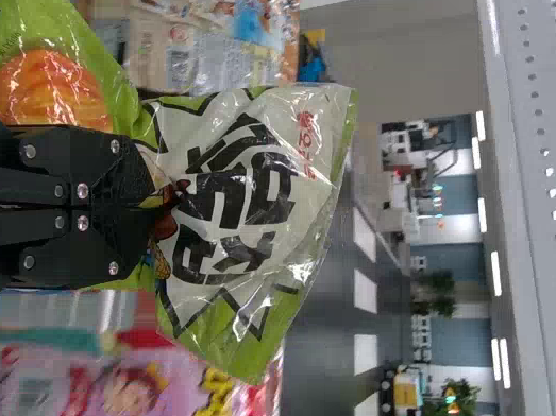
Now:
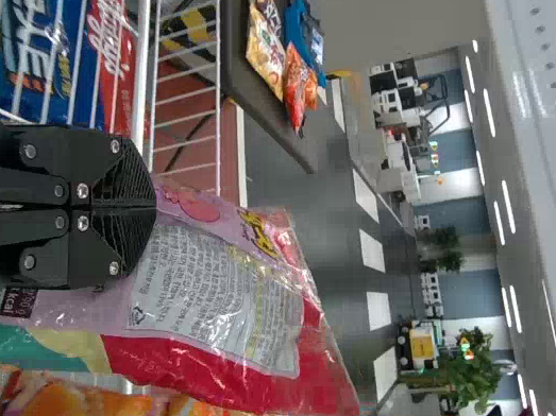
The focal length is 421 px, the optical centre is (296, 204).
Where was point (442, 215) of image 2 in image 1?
[440, 258]
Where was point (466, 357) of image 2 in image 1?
[450, 410]
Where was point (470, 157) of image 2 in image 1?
[472, 202]
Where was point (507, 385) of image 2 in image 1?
out of view
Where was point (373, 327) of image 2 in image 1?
[358, 371]
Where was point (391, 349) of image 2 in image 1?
[374, 394]
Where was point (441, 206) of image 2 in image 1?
[439, 249]
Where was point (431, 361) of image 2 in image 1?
[413, 410]
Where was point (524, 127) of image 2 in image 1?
[539, 412]
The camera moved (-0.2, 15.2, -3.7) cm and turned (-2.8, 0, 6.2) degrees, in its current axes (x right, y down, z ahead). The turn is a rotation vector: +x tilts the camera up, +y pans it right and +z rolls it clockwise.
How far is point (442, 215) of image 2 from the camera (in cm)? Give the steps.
In image 1: (440, 258)
Lens distortion: small
Without the rotation = (440, 258) rotated by (2.8, 0, -6.2) degrees = (443, 221)
Parallax in y = 221 − 215 = 6 px, too small to triangulate
Depth ≈ 887.0 cm
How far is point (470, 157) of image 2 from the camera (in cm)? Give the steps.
In image 1: (472, 202)
Lens distortion: small
Without the rotation = (472, 202) rotated by (2.8, 0, -6.2) degrees = (470, 162)
Parallax in y = 162 − 157 = 5 px, too small to triangulate
Depth ≈ 842.3 cm
